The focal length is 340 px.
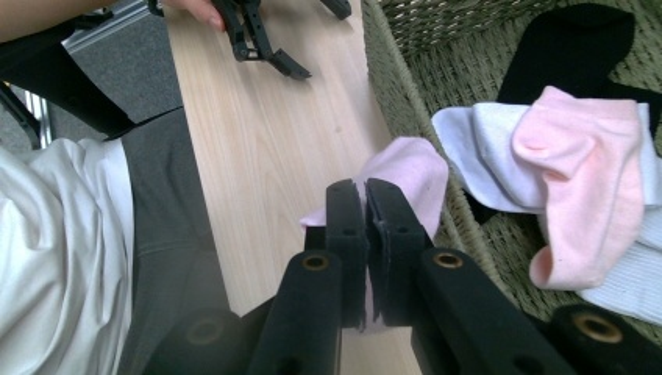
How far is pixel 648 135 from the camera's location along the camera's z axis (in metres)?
0.250

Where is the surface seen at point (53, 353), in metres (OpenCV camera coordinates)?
(-0.277, 0.167, 0.337)

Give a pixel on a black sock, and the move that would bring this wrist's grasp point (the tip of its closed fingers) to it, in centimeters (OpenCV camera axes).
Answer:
(576, 47), offset (20.1, -12.5, 17.5)

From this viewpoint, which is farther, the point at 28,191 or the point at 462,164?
the point at 28,191

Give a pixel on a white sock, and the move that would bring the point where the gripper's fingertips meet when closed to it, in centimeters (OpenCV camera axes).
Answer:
(483, 167), offset (11.2, -2.2, 15.6)

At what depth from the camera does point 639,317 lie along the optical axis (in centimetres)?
24.3

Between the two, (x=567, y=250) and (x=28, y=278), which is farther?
(x=28, y=278)

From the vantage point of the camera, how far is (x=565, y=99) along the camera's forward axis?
0.262m

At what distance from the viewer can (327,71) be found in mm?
349

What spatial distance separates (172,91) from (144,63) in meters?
0.187

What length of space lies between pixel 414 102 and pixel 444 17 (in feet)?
0.443

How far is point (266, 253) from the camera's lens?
318 mm

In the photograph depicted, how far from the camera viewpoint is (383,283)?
0.267 feet

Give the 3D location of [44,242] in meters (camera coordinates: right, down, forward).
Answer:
(-0.295, 0.058, 0.348)

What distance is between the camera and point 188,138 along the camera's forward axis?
1.438 ft

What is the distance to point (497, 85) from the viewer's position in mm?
307

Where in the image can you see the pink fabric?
[406, 177]

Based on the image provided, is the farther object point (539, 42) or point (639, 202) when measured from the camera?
point (539, 42)

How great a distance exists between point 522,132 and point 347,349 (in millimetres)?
225

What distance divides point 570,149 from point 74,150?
0.552m
